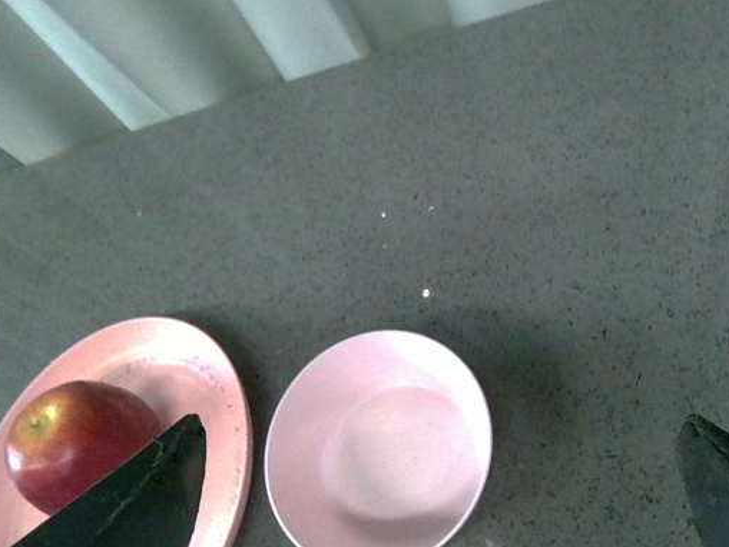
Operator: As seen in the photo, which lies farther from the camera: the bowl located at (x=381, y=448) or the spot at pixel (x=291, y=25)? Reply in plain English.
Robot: Between the bowl located at (x=381, y=448) and the spot at pixel (x=291, y=25), the object deeper in the scene is the spot at pixel (x=291, y=25).
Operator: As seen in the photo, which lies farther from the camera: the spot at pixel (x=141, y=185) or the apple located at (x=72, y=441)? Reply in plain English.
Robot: Between the spot at pixel (x=141, y=185) and the apple located at (x=72, y=441), the object deeper in the scene is the spot at pixel (x=141, y=185).
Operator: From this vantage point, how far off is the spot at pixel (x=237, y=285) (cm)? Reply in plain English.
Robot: Along the camera's viewing axis, the spot at pixel (x=237, y=285) is 44.0 cm out.
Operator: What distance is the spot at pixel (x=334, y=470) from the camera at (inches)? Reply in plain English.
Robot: The z-distance from the camera to the spot at pixel (x=334, y=470) is 12.6 in.
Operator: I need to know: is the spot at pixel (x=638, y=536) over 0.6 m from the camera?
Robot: No
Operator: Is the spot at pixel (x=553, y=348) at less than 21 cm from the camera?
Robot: No
